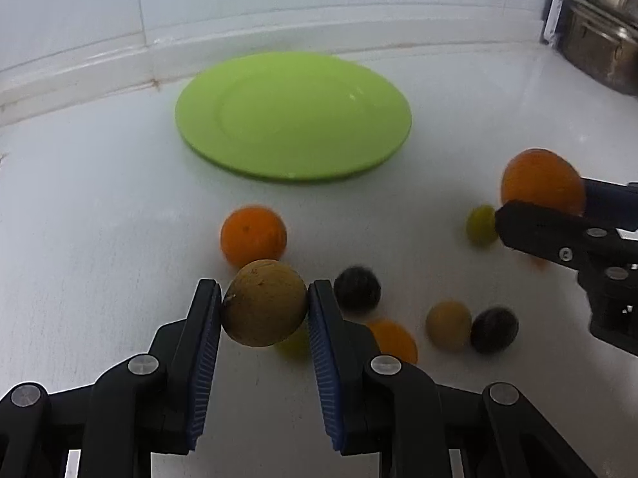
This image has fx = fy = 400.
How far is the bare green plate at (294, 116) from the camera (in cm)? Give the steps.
Real size ≈ 21.4 cm
Edges: (174, 116), (412, 116)
Size in pixels = 412 − 174 = 238 px
Distance = focal length × real size / size in pixels = 400 × 21.4 / 238 = 36.0 cm
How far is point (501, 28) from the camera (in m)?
0.543
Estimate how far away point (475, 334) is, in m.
0.190
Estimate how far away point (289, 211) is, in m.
0.282
